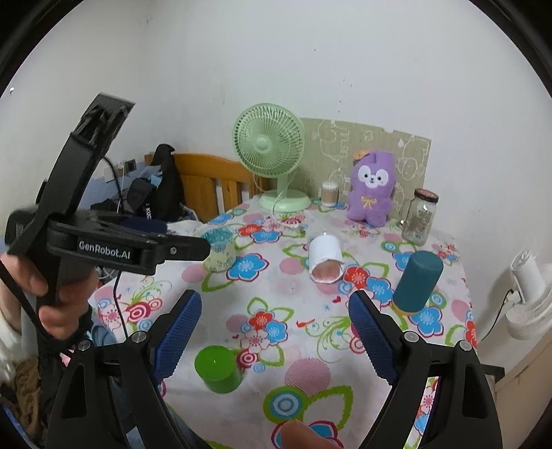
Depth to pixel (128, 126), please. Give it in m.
1.045

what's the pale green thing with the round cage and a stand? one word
fan

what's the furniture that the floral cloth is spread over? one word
table

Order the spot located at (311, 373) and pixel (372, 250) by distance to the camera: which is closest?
spot located at (311, 373)

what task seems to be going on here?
someone seems to be using a hand-held gripper to handle the cans and cups on the table.

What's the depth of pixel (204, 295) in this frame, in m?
0.356

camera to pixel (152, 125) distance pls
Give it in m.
1.077

